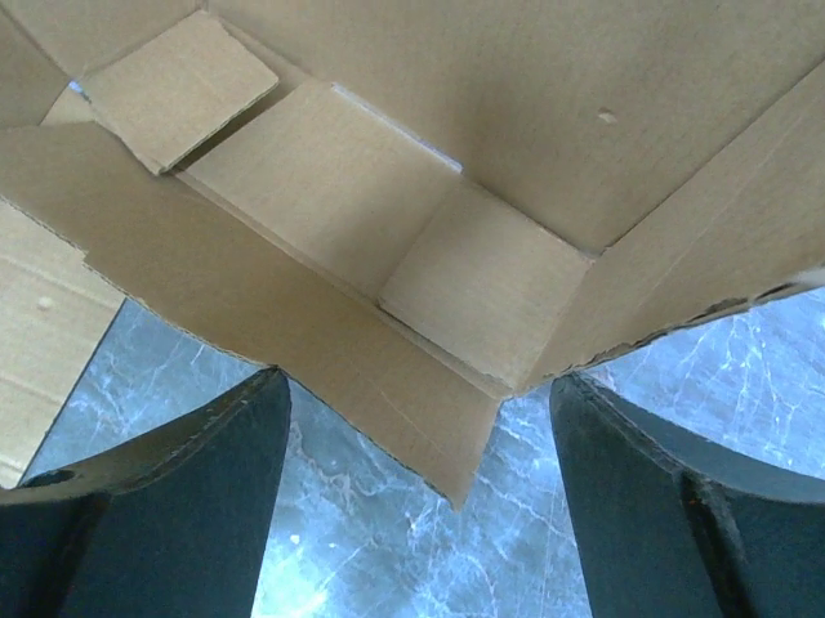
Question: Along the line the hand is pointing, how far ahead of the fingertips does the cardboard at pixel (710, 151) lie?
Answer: ~3.2 centimetres

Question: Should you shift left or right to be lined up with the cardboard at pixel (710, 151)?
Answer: Right

